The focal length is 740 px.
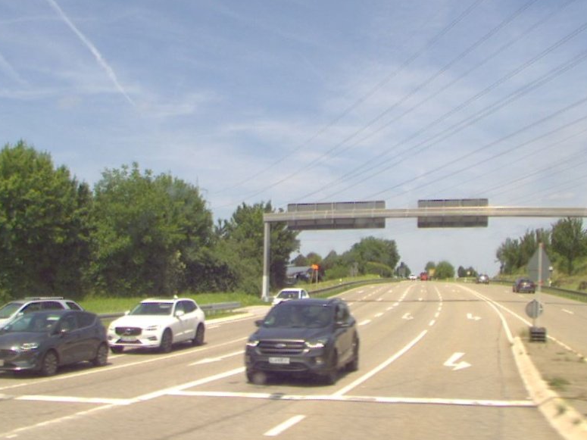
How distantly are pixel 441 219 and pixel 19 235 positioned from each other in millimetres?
30625

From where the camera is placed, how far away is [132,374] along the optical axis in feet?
54.5

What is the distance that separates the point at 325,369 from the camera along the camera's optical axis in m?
14.4

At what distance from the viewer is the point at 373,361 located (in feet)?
64.9

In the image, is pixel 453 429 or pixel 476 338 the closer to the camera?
pixel 453 429

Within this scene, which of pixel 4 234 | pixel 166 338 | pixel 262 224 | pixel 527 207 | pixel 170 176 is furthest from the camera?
pixel 262 224

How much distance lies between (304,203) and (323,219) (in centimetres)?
239

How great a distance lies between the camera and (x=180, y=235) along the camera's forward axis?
51.6m

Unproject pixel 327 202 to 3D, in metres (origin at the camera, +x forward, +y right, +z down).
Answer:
(58.12, 2.52, -1.22)

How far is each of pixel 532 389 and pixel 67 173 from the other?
40479 mm

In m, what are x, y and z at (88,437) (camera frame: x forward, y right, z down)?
(8.76, -2.52, 2.55)

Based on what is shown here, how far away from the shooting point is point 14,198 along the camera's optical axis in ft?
133

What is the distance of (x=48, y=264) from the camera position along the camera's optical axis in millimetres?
43683

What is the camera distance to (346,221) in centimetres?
5788

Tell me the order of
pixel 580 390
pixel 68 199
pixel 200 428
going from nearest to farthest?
pixel 200 428 → pixel 580 390 → pixel 68 199

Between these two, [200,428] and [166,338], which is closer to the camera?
[200,428]

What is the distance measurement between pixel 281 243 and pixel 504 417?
57220 mm

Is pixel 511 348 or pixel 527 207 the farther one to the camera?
pixel 527 207

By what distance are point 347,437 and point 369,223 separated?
4895 cm

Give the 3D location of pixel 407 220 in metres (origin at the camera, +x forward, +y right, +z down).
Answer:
(57.39, 8.51, 0.10)

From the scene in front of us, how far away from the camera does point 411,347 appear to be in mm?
24288

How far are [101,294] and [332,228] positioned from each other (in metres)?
19.4

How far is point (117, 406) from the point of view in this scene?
11.5 metres
